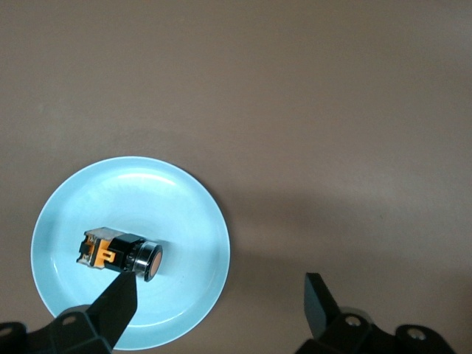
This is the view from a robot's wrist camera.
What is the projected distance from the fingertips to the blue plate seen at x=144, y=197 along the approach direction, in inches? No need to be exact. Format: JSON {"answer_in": 5}
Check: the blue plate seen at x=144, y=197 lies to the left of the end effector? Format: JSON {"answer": true}
